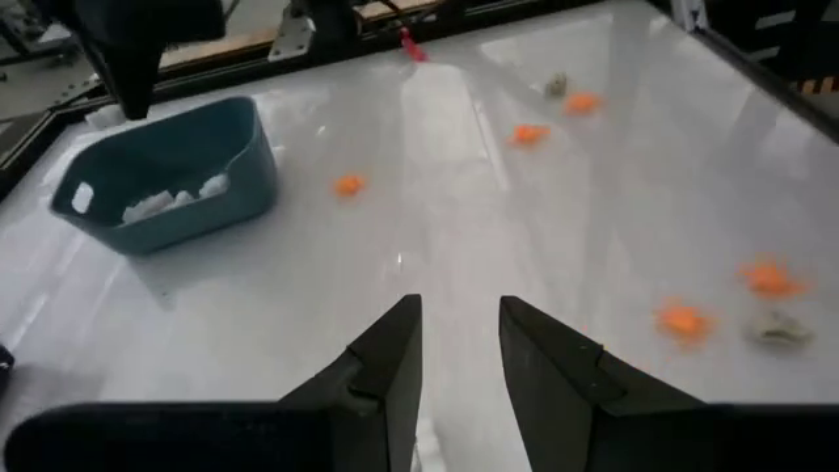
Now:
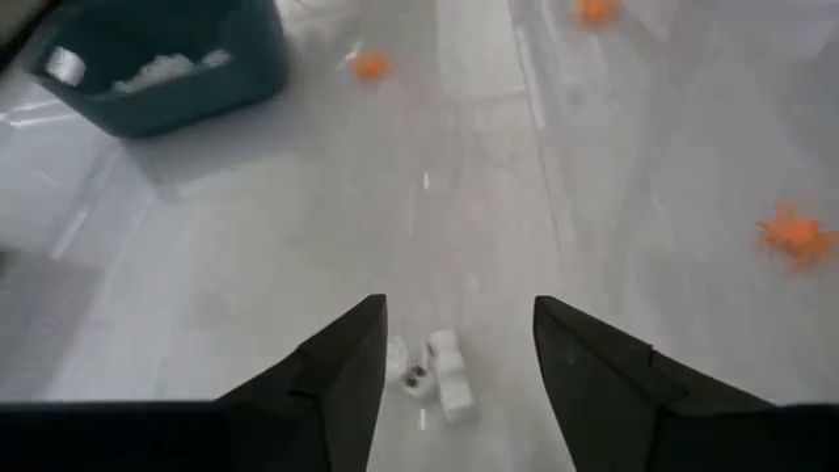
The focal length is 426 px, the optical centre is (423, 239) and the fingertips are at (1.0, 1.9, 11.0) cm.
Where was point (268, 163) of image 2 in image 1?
[262, 272]
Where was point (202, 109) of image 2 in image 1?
[204, 228]
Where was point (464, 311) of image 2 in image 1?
[439, 398]
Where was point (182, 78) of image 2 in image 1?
[190, 202]
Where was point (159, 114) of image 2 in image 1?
[166, 235]
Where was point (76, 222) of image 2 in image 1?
[82, 335]
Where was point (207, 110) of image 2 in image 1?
[209, 228]
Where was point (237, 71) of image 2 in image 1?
[237, 197]
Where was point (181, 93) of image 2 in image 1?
[188, 215]
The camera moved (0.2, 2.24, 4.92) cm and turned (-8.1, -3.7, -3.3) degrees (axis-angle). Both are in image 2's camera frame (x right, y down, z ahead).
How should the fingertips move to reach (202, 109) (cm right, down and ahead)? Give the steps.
In image 1: (204, 228)
Lens distortion: small
Without the rotation = (204, 228) rotated by (8.1, 3.7, 3.3) degrees = (237, 157)
Disparity in y = 157 − 109 = 48 px
Pixels from centre = 157 − 239 = -82 px
Depth = (focal length × move down − pixels from centre × move ahead) ÷ disparity = (426 × 2.24 − (-82) × 4.92) ÷ 48 = (954.24 − (-403.44)) ÷ 48 = 1357.68 ÷ 48 = 28.3 cm
Right of the camera ≈ -14.8 cm
Down from the camera ≈ -8.8 cm
From the fingertips = (right, down, depth) − fingertips = (-14.8, -8.8, 28.3) − (1.0, 1.9, 11.0) = (-15.8, -10.7, 17.3) cm
Would closing now pinch that exact spot? no
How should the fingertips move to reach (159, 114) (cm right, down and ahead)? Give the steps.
In image 1: (166, 235)
Lens distortion: small
Without the rotation = (166, 235) rotated by (8.1, 3.7, 3.3) degrees = (201, 162)
Disparity in y = 162 − 114 = 48 px
Pixels from centre = 162 − 239 = -77 px
Depth = (focal length × move down − pixels from centre × move ahead) ÷ disparity = (426 × 2.24 − (-77) × 4.92) ÷ 48 = (954.24 − (-378.84)) ÷ 48 = 1333.08 ÷ 48 = 27.8 cm
Right of the camera ≈ -17.5 cm
Down from the camera ≈ -8.2 cm
From the fingertips = (right, down, depth) − fingertips = (-17.5, -8.2, 27.8) − (1.0, 1.9, 11.0) = (-18.5, -10.1, 16.8) cm
Would closing now pinch that exact spot? no
